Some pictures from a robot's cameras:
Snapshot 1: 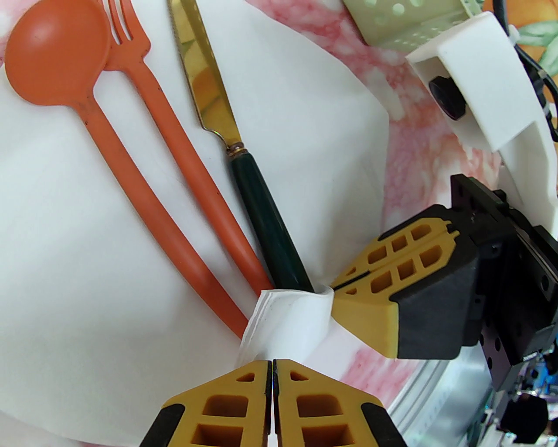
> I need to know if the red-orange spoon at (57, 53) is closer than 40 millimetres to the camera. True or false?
false
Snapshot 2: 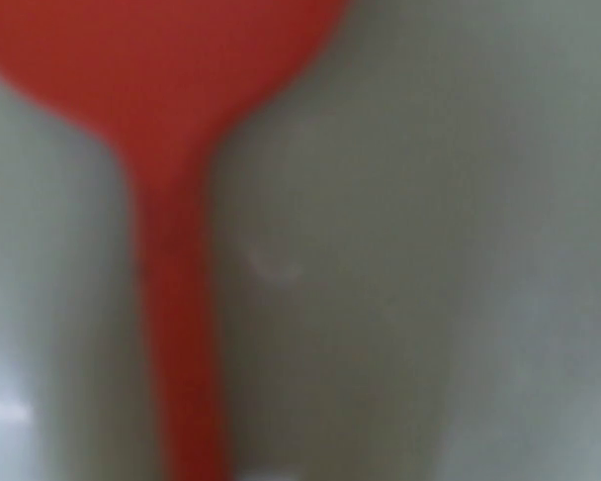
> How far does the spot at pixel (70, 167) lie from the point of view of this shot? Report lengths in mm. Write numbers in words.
sixty-seven millimetres
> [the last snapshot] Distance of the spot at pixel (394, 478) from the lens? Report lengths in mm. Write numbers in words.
eighty-seven millimetres
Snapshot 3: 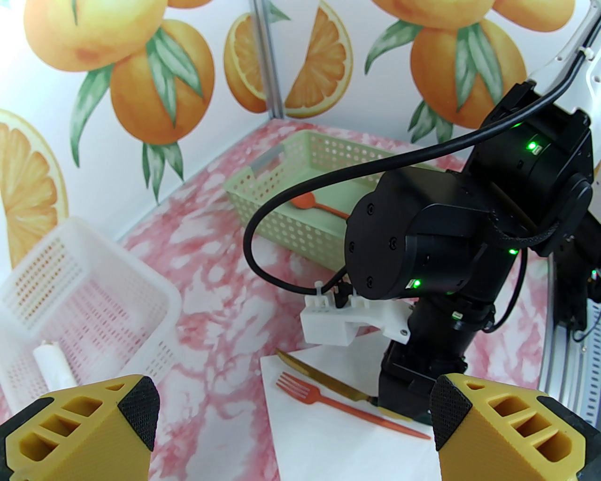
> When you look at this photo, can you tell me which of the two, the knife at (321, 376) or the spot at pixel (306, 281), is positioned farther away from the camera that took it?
the spot at pixel (306, 281)
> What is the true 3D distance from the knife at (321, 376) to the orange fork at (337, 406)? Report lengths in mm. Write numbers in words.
thirty-nine millimetres
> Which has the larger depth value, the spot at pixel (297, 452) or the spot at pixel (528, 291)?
the spot at pixel (528, 291)
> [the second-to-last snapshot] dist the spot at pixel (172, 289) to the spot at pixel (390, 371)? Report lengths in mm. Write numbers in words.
twenty-nine millimetres
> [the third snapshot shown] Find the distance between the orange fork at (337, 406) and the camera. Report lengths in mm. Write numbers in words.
two hundred ninety-seven millimetres
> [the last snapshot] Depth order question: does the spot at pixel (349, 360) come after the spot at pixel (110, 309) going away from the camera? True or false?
false
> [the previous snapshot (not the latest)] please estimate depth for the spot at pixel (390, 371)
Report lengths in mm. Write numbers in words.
eighty millimetres
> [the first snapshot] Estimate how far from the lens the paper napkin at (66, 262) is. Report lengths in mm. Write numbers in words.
seventy-five millimetres
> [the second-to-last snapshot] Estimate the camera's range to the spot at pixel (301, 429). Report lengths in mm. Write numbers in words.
eighty-three millimetres
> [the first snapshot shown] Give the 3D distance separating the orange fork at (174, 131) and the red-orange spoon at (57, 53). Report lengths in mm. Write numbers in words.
fifty-six millimetres
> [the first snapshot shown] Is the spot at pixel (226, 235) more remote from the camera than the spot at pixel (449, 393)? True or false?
false
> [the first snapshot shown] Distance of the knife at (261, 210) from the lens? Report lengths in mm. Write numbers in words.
one hundred eight millimetres
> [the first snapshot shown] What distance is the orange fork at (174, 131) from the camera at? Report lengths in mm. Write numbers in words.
ninety-one millimetres
